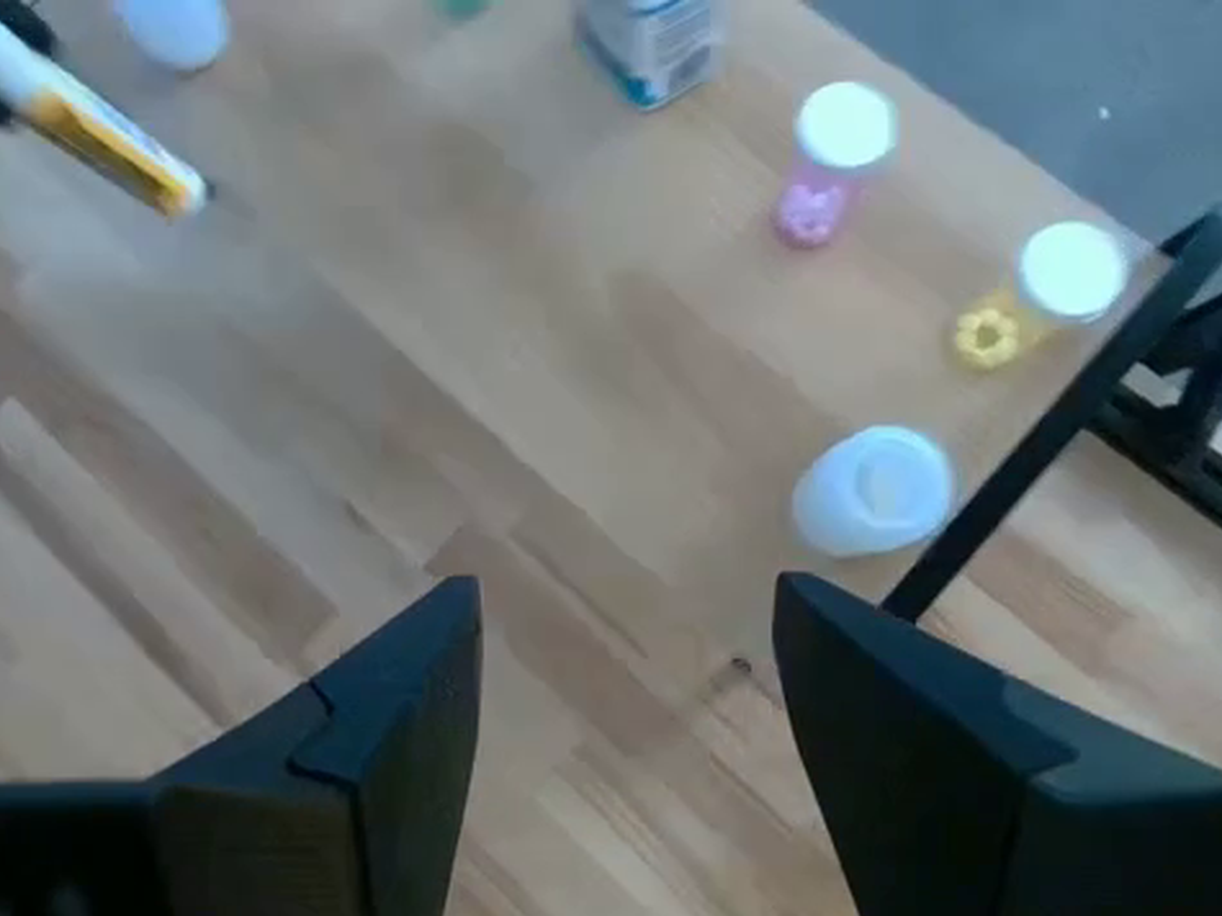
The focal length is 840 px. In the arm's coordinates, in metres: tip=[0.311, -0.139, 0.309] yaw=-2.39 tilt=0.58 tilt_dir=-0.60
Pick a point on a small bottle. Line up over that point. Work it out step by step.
Small bottle: at (845, 117)
Spot straight below the gripper: (670, 629)
Error right in the image: about 0.053 m
Error up in the image: about 0.139 m
Image right, in the arm's axes = (cos(yaw), sin(yaw)) = (cos(-2.39), sin(-2.39)) = (-0.731, -0.683)
Image up, in the arm's axes = (-sin(yaw), cos(yaw)) = (0.683, -0.731)
Move = error right * image right + error up * image up = 0.053 * (-0.731, -0.683) + 0.139 * (0.683, -0.731) = (0.056, -0.138) m
Target = tip + move = (0.311, -0.139) + (0.056, -0.138) = (0.367, -0.277) m
Distance to move = sqrt(0.056^2 + (-0.138)^2) = 0.149 m
Lined up before the move (within 0.02 m)? 0.149 >= 0.02, so no
